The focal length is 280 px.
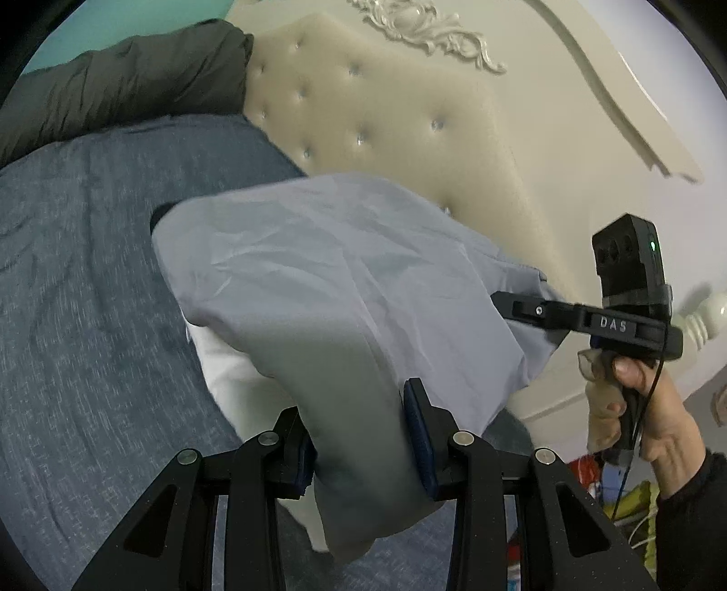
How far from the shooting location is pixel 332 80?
38.3 centimetres

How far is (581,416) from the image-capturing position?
34.7 cm

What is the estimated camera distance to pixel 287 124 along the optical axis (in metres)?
0.483

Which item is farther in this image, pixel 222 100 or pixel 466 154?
pixel 222 100

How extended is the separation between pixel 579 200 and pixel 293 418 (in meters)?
0.397

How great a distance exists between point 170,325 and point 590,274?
1.763 feet

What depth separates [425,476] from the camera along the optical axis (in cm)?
7.1

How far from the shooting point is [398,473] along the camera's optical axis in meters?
0.084

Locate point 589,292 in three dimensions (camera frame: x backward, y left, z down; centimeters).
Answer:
(-30.2, -31.5, -2.5)

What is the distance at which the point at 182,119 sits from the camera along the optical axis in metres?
0.434

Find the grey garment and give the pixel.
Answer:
(327, 282)

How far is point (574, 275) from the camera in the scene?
1.018 feet

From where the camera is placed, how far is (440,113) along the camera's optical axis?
12.66 inches

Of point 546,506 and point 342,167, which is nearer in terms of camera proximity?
point 546,506

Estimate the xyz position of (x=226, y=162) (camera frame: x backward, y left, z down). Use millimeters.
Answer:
(-436, 270, -283)

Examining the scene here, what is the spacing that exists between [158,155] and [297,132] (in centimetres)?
29.2

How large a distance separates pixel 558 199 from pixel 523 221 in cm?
6.3

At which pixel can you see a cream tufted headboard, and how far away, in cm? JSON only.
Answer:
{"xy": [377, 114], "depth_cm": 37.3}

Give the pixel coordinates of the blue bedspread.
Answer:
(91, 282)

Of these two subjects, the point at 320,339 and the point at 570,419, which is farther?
the point at 570,419
